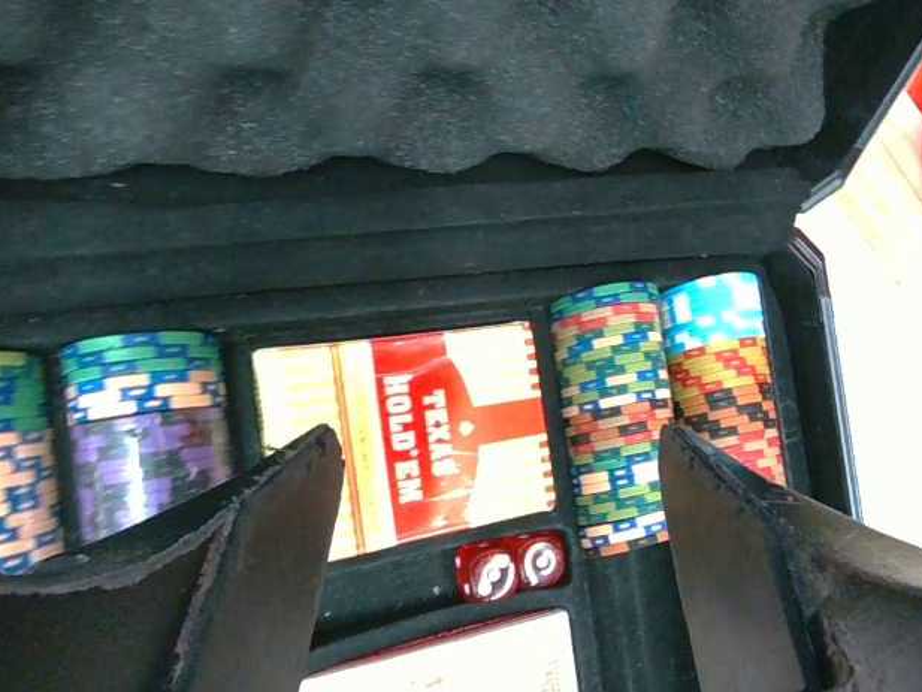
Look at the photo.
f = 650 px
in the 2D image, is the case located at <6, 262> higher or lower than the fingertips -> higher
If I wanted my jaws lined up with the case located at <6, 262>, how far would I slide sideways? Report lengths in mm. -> left by 114 mm
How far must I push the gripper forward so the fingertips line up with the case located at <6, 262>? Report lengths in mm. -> approximately 30 mm
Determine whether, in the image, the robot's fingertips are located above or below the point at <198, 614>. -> above
